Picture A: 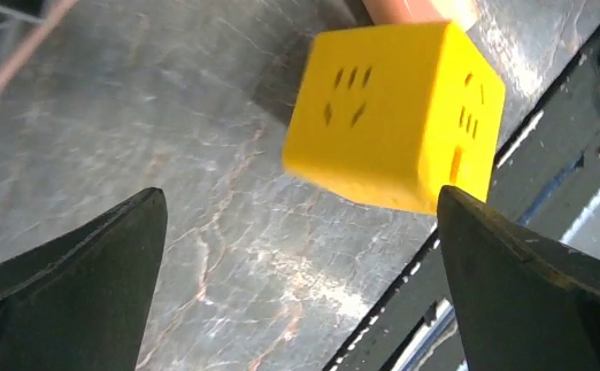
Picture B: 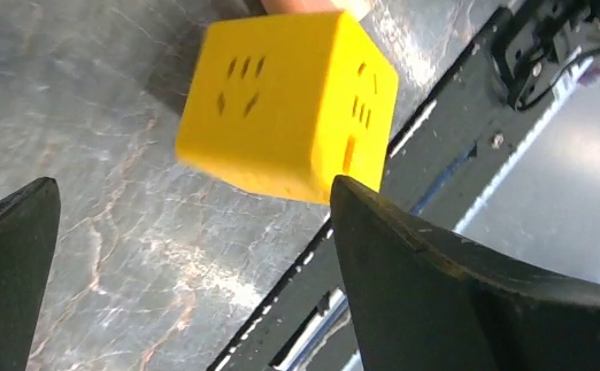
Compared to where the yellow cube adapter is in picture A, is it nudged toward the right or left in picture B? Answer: left
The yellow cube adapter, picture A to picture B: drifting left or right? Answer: left
